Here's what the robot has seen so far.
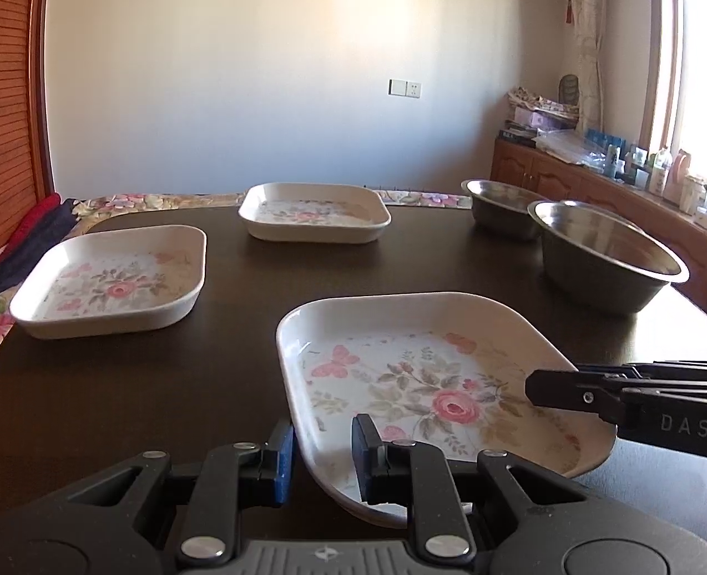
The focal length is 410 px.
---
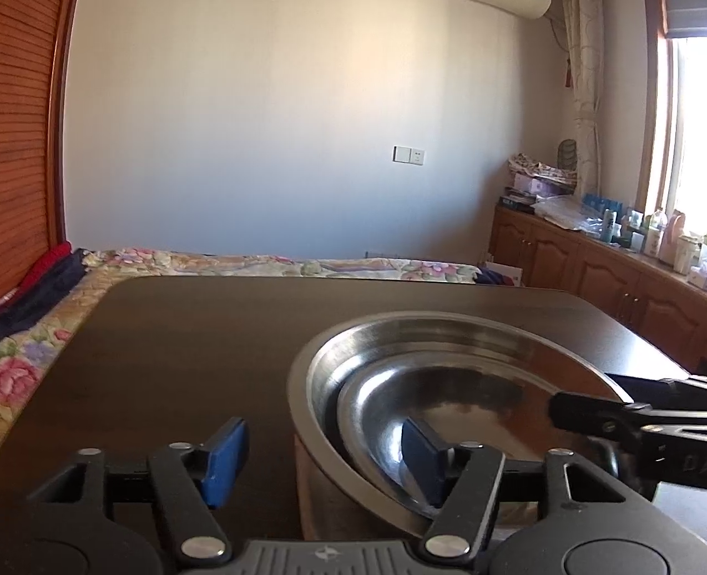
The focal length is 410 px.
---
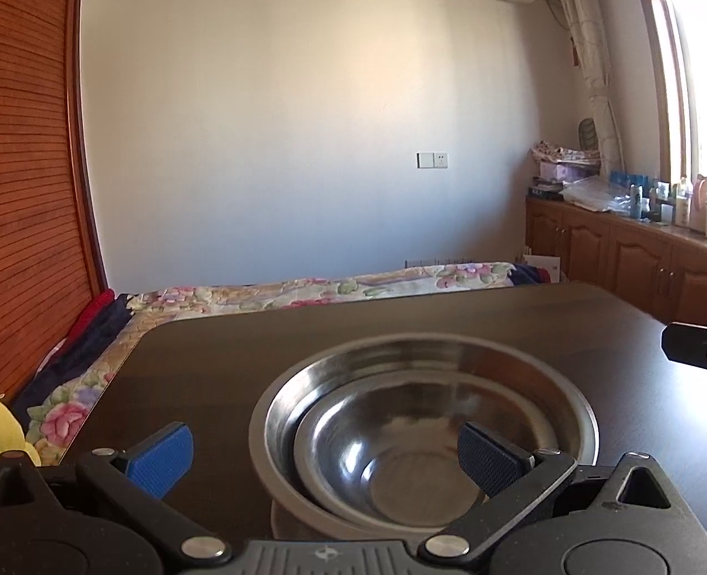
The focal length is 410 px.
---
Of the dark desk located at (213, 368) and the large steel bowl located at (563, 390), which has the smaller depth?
the large steel bowl
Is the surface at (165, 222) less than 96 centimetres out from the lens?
no
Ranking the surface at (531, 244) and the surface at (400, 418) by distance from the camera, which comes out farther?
the surface at (531, 244)
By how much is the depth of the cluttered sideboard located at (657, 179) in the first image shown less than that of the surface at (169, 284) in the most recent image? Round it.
76 centimetres
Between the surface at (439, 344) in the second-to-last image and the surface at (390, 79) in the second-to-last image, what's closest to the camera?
the surface at (439, 344) in the second-to-last image
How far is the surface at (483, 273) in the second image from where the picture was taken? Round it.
148 centimetres
